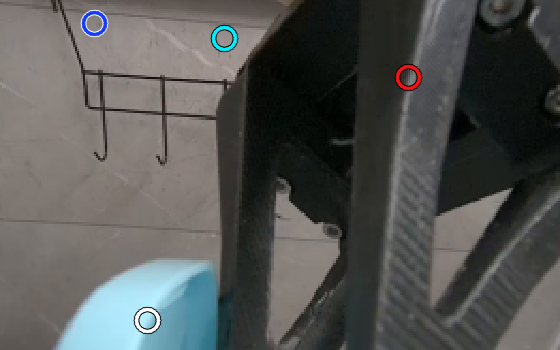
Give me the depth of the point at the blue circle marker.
The depth is 58.2 cm.

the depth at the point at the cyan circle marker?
Looks like 58.3 cm.

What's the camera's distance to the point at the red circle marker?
Its depth is about 6.5 cm.

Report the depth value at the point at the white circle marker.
I'd say 5.3 cm.

